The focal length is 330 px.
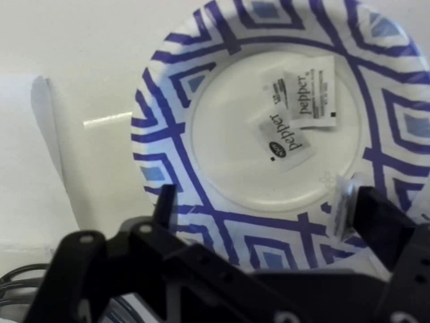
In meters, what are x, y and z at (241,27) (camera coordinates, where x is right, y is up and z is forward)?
(0.013, 0.064, 0.157)

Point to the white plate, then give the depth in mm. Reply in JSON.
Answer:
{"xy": [227, 148], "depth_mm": 205}

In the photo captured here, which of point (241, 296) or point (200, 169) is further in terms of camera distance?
point (200, 169)

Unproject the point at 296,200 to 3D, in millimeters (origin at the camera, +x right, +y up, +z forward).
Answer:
(50, -24, 207)

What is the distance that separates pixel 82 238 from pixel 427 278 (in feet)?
0.324

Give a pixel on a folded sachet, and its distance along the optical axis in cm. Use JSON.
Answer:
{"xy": [344, 208], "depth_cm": 16.4}

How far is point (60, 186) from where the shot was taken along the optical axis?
0.217 meters

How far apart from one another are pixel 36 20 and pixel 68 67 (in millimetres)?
32

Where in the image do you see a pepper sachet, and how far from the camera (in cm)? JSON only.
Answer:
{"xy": [314, 91], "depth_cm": 17.8}

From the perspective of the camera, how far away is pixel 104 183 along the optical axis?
231mm

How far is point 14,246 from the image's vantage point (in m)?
0.262

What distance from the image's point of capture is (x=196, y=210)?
19.8 cm

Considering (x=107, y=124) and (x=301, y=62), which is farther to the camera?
(x=107, y=124)

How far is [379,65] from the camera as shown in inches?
6.02

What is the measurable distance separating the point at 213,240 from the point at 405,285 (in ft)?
0.397

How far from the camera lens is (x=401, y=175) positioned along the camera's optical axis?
164 millimetres

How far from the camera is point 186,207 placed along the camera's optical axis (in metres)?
0.194

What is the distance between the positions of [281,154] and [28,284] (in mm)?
226

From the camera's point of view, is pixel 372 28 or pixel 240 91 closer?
pixel 372 28

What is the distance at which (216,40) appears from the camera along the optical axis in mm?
164
